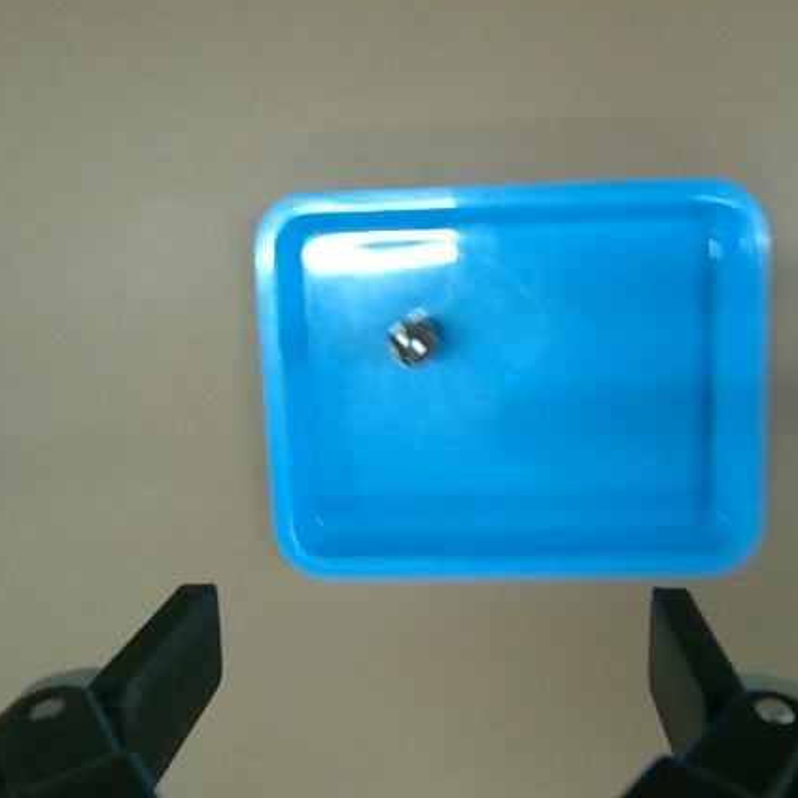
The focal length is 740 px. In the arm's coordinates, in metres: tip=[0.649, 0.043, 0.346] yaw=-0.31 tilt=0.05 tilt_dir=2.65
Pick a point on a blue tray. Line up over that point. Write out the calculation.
Blue tray: at (515, 373)
Where the gripper would land: (490, 400)
Offset right in the image: about 0.018 m
Offset up in the image: about 0.019 m
Image right, in the arm's axes = (cos(yaw), sin(yaw)) = (cos(-0.31), sin(-0.31)) = (0.952, -0.305)
Image up, in the arm's axes = (-sin(yaw), cos(yaw)) = (0.305, 0.952)
Move = offset right * image right + offset up * image up = 0.018 * (0.952, -0.305) + 0.019 * (0.305, 0.952) = (0.023, 0.013) m
New position = tip + move = (0.649, 0.043) + (0.023, 0.013) = (0.672, 0.056) m
Distance to move = sqrt(0.023^2 + 0.013^2) = 0.026 m
Lined up before moving (within 0.02 m)? 0.026 >= 0.02, so no
